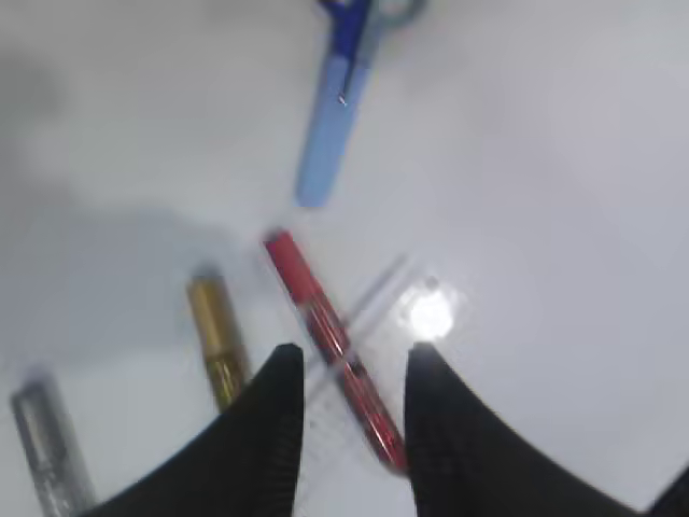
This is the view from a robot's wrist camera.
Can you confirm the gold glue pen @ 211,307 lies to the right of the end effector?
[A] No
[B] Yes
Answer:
[A]
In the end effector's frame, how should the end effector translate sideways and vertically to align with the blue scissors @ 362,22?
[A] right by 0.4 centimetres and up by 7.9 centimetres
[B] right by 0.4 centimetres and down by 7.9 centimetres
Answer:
[A]
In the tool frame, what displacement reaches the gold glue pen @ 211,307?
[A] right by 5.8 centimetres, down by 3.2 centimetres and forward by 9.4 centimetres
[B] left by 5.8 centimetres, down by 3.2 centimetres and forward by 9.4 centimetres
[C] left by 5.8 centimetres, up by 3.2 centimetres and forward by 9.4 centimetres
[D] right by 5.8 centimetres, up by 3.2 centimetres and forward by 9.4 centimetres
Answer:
[B]
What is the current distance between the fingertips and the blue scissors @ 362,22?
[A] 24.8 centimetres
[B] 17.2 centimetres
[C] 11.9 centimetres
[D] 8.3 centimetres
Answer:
[B]
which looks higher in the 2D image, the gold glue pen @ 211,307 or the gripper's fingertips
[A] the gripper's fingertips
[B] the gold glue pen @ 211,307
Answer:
[B]
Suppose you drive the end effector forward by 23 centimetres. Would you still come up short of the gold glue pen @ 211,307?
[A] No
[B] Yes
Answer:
[A]
